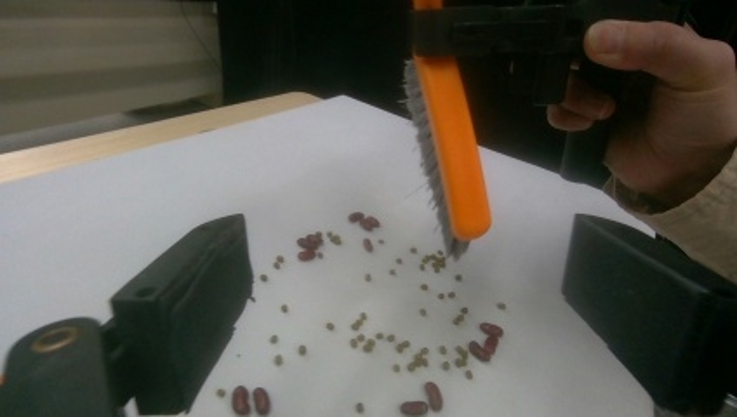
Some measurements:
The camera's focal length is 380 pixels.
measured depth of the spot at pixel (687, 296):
6 cm
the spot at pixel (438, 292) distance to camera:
29 cm
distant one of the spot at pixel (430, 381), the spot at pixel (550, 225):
The spot at pixel (550, 225)
